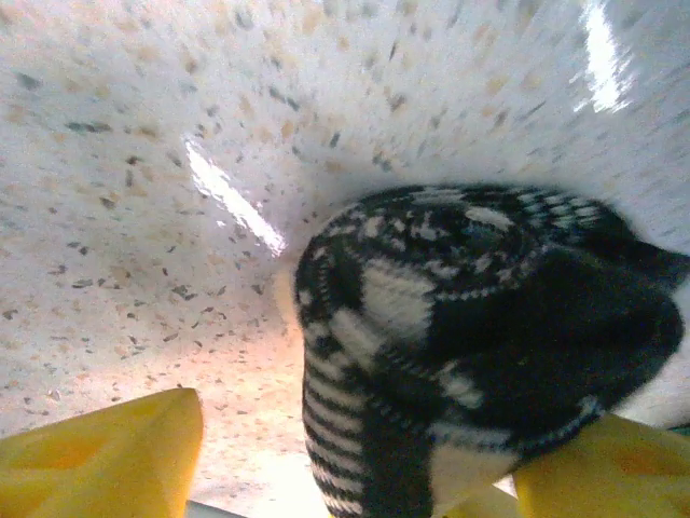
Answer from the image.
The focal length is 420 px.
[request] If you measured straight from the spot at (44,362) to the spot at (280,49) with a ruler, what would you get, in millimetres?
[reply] 101 millimeters
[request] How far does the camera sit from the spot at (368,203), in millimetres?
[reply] 91 millimeters
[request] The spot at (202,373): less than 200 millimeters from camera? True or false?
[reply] true
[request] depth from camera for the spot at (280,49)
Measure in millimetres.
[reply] 71 millimeters
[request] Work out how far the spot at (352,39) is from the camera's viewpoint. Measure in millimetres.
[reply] 72 millimeters
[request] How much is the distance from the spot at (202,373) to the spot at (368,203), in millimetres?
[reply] 74 millimeters
